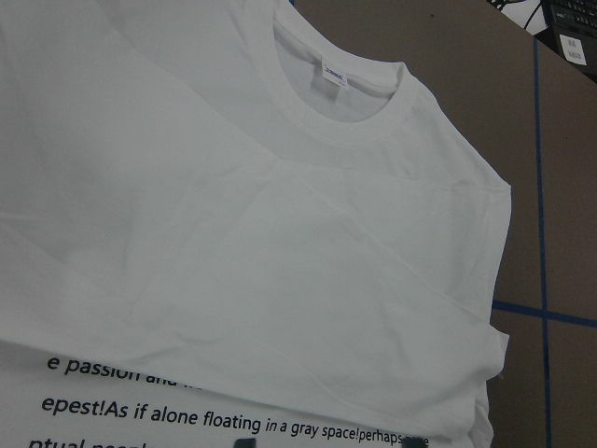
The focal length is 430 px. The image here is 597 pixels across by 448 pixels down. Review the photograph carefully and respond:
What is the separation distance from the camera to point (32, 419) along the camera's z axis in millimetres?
244

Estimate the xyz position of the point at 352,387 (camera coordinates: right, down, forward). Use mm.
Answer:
(44, 133, 359)

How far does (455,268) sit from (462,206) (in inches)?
2.82

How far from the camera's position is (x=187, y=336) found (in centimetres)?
29.6

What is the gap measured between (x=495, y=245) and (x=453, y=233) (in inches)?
2.66

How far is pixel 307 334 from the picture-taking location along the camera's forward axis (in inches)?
13.65

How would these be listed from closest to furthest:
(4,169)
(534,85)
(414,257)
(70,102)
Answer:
(4,169) < (70,102) < (414,257) < (534,85)

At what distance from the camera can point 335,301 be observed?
1.203 ft

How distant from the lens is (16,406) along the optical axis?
0.24m

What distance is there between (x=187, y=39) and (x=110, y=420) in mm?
274

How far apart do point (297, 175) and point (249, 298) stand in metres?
0.11

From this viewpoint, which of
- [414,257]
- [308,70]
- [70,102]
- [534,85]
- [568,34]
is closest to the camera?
[70,102]

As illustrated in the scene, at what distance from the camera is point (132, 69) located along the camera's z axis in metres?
0.31

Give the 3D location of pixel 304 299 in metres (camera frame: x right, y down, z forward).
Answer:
(0.004, 0.059, 0.352)

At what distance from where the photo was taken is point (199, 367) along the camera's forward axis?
297 mm

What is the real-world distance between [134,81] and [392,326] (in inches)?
11.47

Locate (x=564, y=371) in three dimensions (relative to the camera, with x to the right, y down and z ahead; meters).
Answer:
(0.331, 0.180, 0.538)

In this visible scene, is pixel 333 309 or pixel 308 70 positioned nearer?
pixel 333 309

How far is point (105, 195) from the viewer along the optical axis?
0.28 m

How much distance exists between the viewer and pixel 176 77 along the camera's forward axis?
32.4 cm

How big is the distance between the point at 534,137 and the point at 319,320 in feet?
1.42

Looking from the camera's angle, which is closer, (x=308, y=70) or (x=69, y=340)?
(x=69, y=340)

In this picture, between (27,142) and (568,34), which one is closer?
(27,142)
